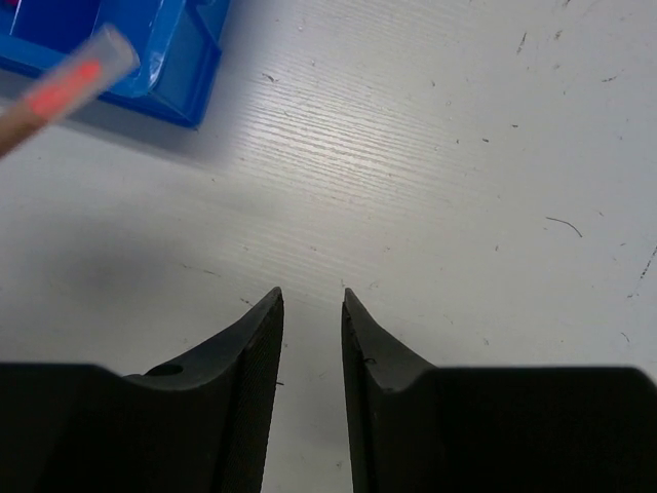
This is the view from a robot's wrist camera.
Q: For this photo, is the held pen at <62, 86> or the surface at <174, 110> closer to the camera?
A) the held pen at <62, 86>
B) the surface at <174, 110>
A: A) the held pen at <62, 86>
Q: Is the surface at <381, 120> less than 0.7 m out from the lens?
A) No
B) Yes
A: B) Yes
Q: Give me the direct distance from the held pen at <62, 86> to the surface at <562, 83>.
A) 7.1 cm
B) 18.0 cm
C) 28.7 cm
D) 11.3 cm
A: C) 28.7 cm
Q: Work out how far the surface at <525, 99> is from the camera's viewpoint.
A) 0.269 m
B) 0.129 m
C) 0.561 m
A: A) 0.269 m
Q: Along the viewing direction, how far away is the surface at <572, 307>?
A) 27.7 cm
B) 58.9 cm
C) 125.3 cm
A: A) 27.7 cm
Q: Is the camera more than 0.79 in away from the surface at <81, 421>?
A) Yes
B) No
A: A) Yes
